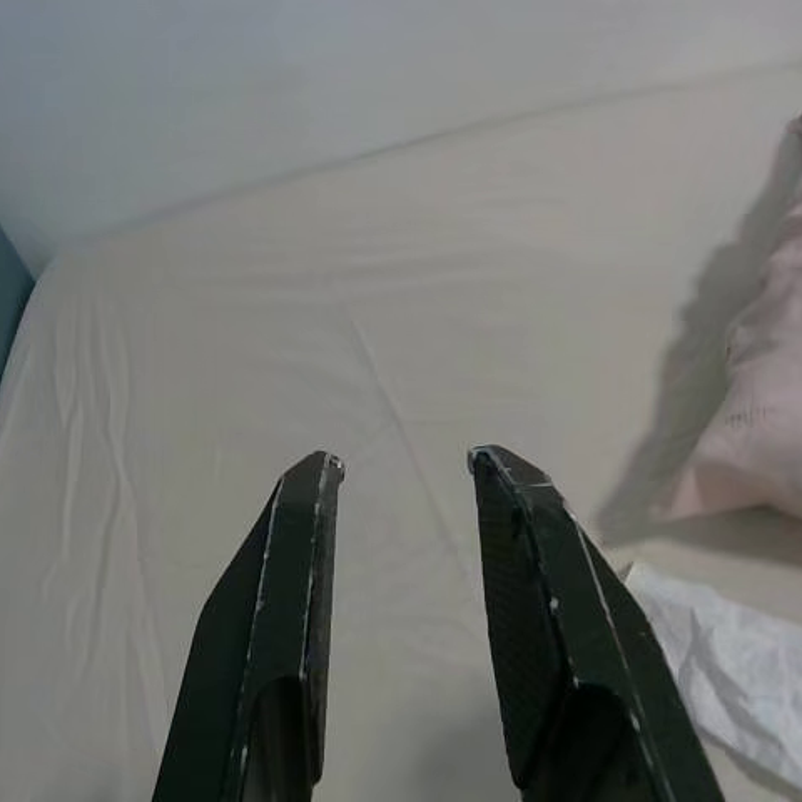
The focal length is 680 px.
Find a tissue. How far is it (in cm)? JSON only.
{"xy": [754, 677], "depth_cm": 37.4}
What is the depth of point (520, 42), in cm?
82.8
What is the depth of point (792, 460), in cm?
36.8
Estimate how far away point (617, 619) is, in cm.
7.2
